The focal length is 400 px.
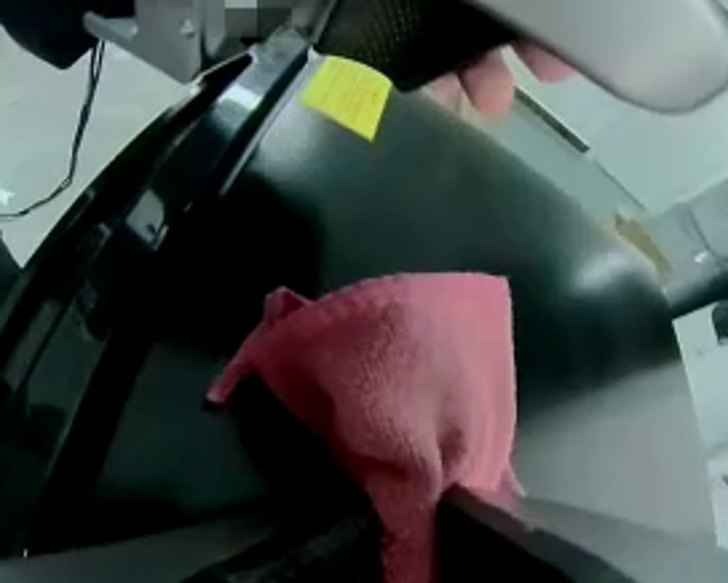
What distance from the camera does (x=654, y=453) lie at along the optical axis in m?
0.203

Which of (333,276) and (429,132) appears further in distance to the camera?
(429,132)

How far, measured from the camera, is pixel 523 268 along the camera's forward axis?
0.219 m

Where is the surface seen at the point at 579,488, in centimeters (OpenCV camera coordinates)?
(10.1, 9.5, 16.5)

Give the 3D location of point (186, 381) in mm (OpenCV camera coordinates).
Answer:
(-54, 27, 118)

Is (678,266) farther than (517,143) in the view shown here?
No

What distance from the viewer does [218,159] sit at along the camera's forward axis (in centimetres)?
15.9

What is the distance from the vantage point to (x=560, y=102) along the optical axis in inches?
114.71

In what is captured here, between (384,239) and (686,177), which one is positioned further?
(686,177)

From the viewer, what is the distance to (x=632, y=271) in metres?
0.293

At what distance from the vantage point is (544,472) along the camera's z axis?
160 mm

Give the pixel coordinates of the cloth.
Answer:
[402,418]

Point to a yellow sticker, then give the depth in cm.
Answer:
[349,97], 21.5 cm

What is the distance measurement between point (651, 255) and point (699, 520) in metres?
1.905

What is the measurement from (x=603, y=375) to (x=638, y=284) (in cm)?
12.5

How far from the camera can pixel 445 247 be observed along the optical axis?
0.196 metres

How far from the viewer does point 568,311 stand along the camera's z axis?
0.730 ft

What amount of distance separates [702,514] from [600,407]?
132 mm

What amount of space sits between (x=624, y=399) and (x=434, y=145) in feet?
0.639
